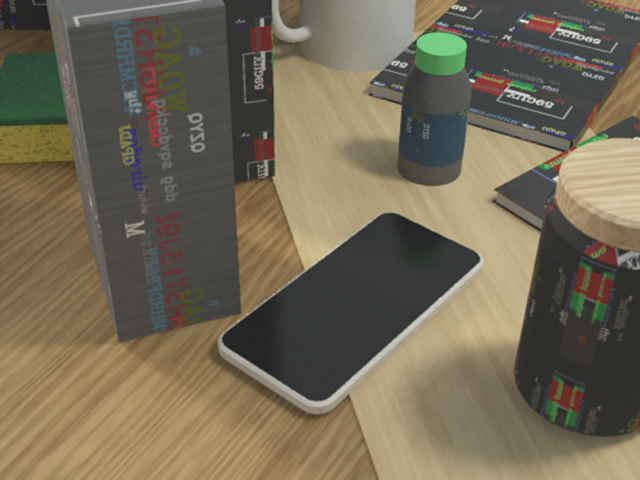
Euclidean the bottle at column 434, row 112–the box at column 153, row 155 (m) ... 0.21
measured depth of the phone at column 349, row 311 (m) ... 0.51
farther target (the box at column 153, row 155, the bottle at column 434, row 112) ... bottle
